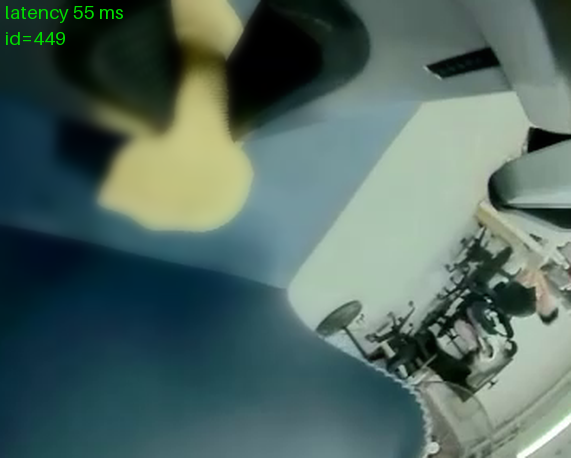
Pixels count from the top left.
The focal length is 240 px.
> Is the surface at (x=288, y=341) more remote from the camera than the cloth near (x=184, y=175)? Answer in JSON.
{"estimate": true}
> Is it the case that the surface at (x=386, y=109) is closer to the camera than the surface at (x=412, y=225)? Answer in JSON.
{"estimate": true}
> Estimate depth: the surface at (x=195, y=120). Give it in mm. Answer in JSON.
{"estimate_mm": 98}
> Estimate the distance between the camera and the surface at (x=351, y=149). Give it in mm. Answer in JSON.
{"estimate_mm": 271}
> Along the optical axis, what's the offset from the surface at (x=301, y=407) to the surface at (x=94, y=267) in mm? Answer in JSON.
{"estimate_mm": -26}
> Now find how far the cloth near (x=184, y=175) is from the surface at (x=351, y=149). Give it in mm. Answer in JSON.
{"estimate_mm": 213}
